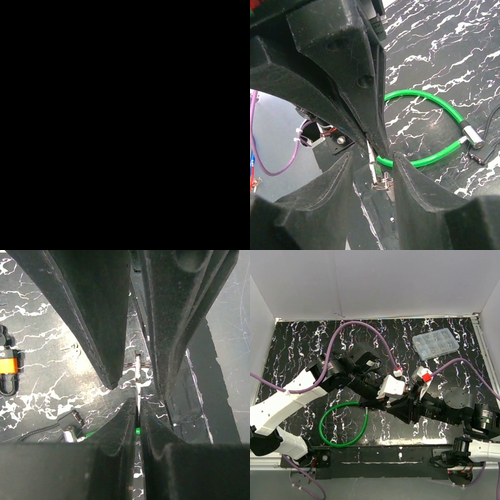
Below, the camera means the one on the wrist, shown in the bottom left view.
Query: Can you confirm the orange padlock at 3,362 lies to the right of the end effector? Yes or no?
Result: No.
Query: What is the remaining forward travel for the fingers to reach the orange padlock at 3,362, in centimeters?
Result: 18.5
